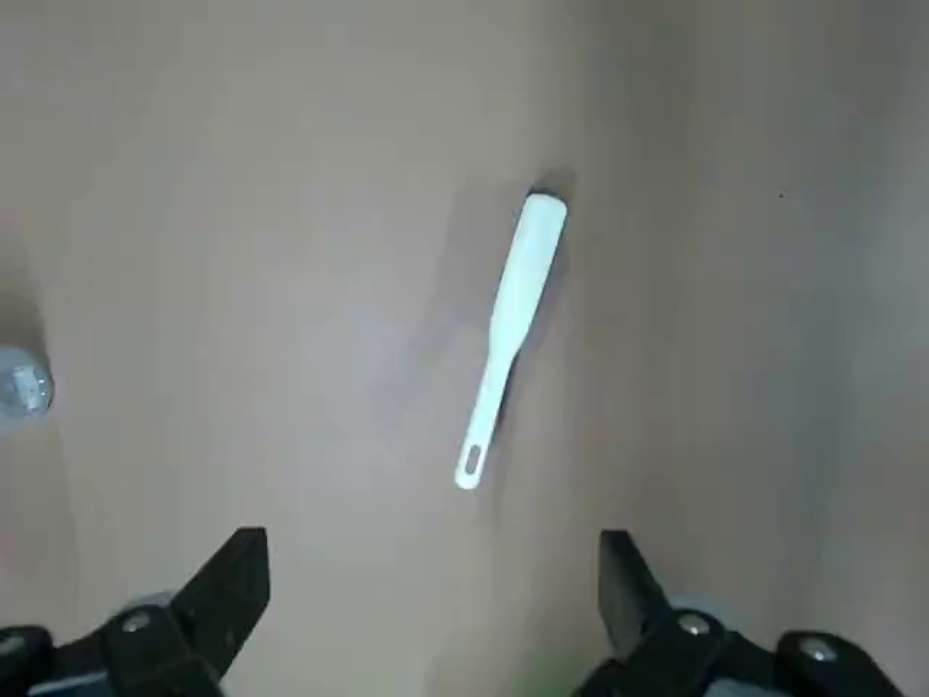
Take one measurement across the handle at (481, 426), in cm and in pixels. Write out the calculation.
Real span ≈ 12.2 cm
Edges: (463, 489), (500, 362)
Span in the image = √((500 - 463)² + (489 - 362)²) = 132 px
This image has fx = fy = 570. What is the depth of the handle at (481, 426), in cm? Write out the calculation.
Distance from the camera = focal length × real span / span in the image = 570 × 12.2 / 132 = 52.7 cm
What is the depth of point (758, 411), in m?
0.582
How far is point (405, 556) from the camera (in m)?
0.632
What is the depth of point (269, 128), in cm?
53.9
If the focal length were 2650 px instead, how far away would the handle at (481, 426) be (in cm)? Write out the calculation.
Distance from the camera = focal length × real span / span in the image = 2650 × 12.2 / 132 = 244.9 cm
